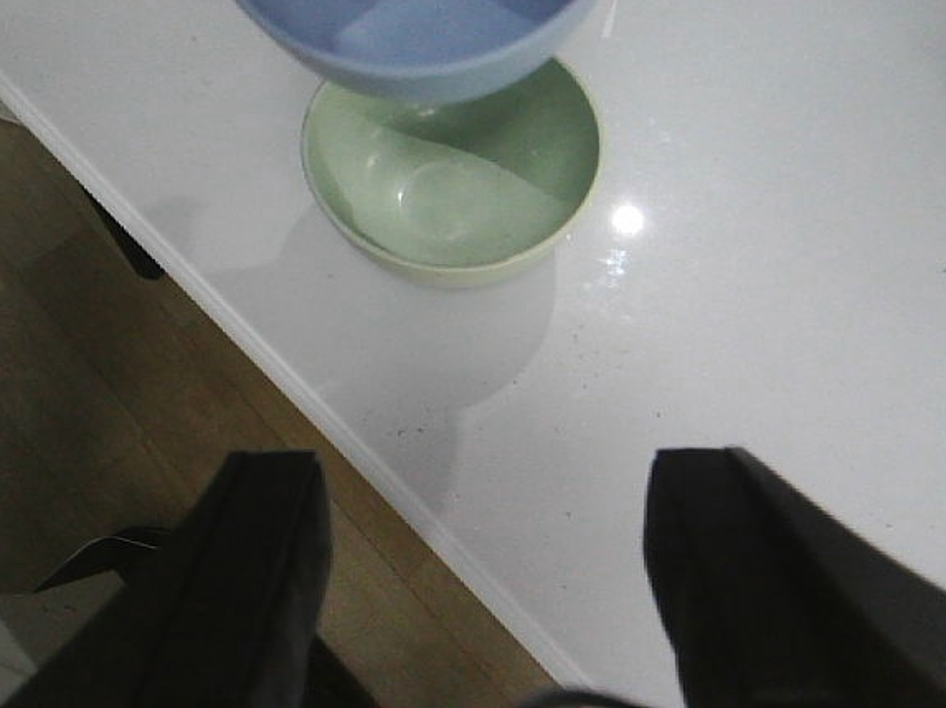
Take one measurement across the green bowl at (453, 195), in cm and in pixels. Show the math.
Actual size ≈ 12.1 cm
Edges: (314, 192), (597, 165)
Size in the image = √((597 − 314)² + (192 − 165)²) = 284 px
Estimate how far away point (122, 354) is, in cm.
109.7
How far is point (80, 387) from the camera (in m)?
1.08
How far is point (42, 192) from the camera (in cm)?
120.0
